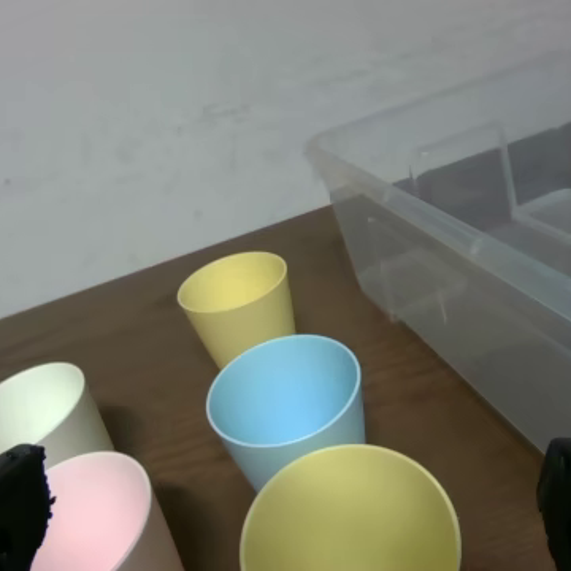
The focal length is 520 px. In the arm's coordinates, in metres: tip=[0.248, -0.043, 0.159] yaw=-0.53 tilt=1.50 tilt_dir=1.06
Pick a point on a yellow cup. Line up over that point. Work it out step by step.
Yellow cup: at (351, 508)
Spot straight below the gripper: below the picture
Gap right in the picture ≈ 0.002 m
Gap up in the picture ≈ 0.079 m
Picture right, in the arm's axes = (cos(yaw), sin(yaw)) = (cos(-0.53), sin(-0.53)) = (0.863, -0.506)
Picture up, in the arm's axes = (-sin(yaw), cos(yaw)) = (0.506, 0.863)
Move = gap right × picture right + gap up × picture up = 0.002 × (0.863, -0.506) + 0.079 × (0.506, 0.863) = (0.042, 0.067) m
Target = tip + move = (0.248, -0.043) + (0.042, 0.067) = (0.290, 0.024) m
Length of the move = √(0.042² + 0.067²) = 0.079 m
Already lined up (within 0.02 m)? 0.079 ≥ 0.02, so no
